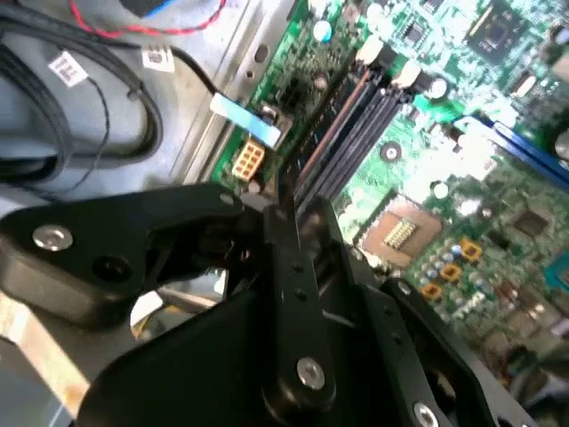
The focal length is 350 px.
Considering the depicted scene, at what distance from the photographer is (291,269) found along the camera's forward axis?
0.09 metres

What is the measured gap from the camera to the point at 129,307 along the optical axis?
6.6 cm

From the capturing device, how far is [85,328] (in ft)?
0.21

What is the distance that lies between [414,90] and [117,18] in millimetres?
145

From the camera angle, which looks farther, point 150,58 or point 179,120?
point 179,120

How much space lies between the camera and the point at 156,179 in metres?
0.21

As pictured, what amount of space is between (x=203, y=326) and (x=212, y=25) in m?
0.16

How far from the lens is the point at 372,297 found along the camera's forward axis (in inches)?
3.71

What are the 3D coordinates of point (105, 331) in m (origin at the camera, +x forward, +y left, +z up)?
(0.065, 0.033, -0.022)

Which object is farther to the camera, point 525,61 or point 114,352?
point 525,61

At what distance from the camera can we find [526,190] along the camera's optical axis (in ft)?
0.68

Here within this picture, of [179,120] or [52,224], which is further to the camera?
[179,120]

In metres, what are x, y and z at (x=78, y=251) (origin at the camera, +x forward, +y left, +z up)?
(0.065, 0.038, -0.007)

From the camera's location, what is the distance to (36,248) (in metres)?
0.06

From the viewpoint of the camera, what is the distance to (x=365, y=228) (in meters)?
0.22

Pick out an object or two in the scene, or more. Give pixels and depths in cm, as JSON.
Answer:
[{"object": "ram", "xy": [331, 129], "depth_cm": 15.8}]

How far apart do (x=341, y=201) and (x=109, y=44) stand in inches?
5.61
